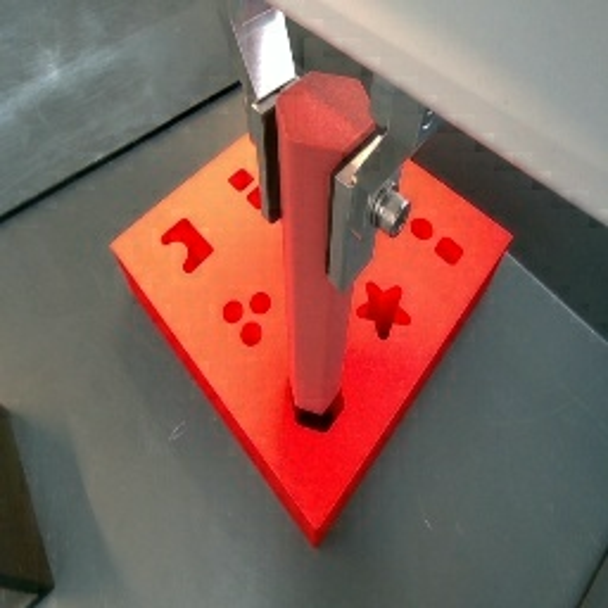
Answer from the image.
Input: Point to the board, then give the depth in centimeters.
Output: (191, 298), 27.2 cm
